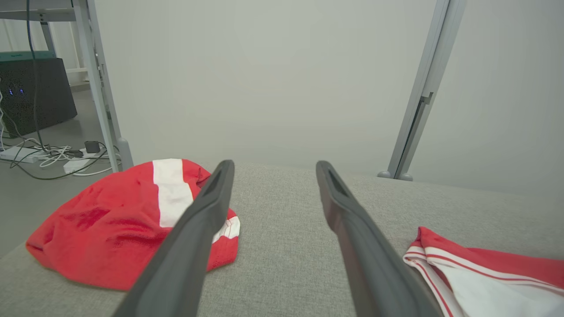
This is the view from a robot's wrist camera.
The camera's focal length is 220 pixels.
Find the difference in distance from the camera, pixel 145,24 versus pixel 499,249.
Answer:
15.2 in
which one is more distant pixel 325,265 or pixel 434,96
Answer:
pixel 434,96
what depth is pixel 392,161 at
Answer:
27.3 in
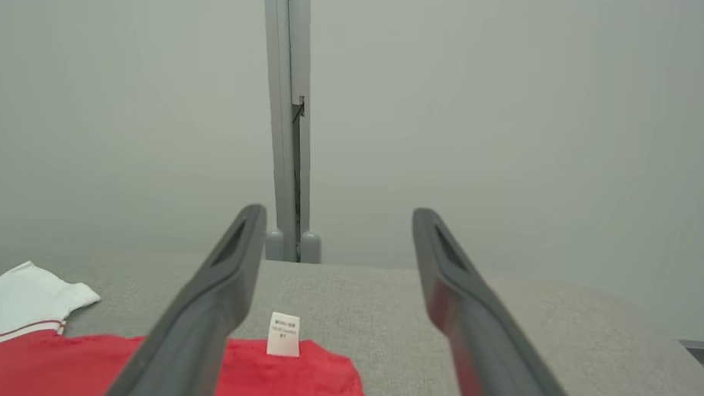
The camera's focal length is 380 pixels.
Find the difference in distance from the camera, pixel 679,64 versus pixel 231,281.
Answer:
18.1 in
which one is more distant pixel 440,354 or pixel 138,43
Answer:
pixel 138,43
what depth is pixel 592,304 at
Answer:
15.6 in
